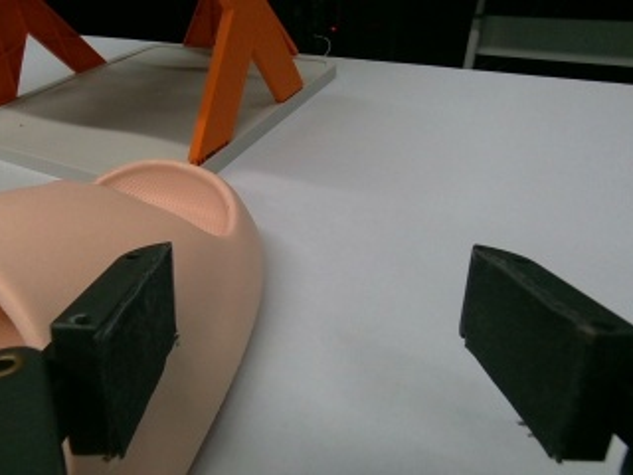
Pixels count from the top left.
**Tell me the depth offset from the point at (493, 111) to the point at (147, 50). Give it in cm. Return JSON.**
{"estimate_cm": 13.1}

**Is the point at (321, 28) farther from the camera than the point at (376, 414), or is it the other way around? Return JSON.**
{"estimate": "point at (321, 28)"}

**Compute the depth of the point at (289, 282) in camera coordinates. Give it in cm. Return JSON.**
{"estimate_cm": 19.9}

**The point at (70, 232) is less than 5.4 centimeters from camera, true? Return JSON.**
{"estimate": false}

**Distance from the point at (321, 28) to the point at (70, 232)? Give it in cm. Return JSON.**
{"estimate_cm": 209.0}

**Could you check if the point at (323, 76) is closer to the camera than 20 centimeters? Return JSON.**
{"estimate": false}

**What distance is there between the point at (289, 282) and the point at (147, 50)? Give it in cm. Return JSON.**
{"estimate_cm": 40.6}

